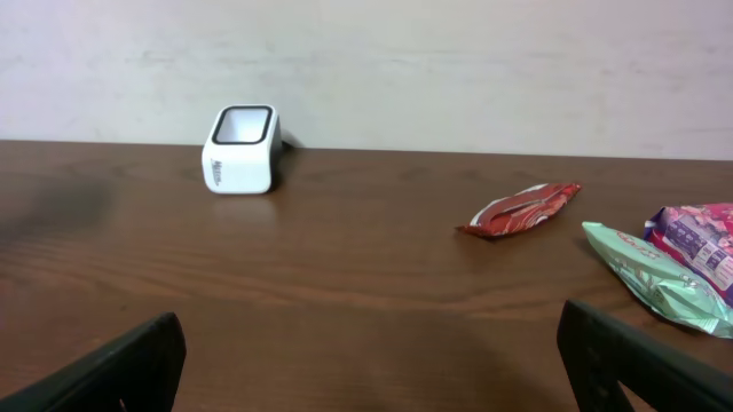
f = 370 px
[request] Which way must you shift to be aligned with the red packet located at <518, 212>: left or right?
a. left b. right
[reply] b
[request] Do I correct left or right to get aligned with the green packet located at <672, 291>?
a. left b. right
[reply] b
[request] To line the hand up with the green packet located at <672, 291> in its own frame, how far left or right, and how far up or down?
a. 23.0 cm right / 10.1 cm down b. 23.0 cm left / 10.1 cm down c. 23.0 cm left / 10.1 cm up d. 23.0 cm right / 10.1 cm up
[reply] a
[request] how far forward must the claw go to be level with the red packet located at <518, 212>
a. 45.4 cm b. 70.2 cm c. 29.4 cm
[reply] c
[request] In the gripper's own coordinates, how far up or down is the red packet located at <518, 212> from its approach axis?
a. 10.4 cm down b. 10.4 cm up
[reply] a
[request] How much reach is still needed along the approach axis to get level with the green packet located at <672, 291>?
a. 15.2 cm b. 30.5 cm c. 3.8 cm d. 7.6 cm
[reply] a
